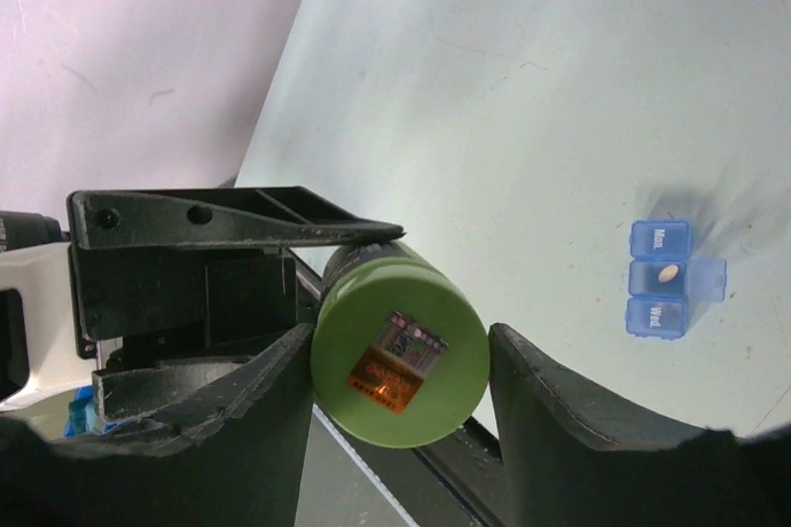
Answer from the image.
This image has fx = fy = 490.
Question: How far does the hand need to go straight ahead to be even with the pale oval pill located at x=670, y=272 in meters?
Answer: Ignoring sideways offset, the pale oval pill located at x=670, y=272 is ahead of the fingertips along the gripper's axis by 0.152 m.

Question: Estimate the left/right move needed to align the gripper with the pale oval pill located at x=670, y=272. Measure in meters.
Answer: The left/right gap between the gripper fingers and the pale oval pill located at x=670, y=272 measures 0.197 m right.

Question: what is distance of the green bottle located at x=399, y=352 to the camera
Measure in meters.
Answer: The distance from the camera to the green bottle located at x=399, y=352 is 0.132 m.

